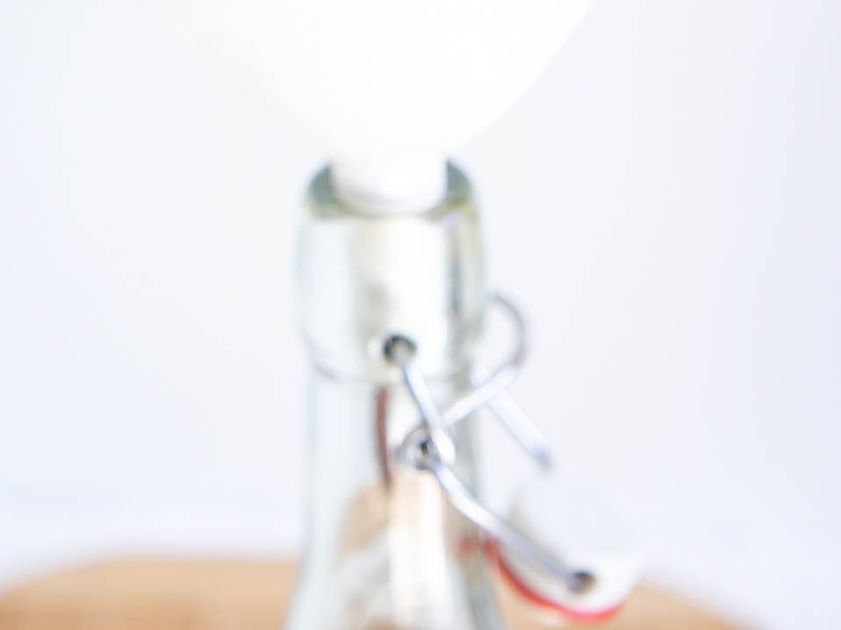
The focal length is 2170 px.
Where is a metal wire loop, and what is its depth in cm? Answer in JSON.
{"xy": [443, 443], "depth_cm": 40.8}
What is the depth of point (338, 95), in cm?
35.9
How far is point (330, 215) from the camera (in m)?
0.40
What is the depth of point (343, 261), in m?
0.40
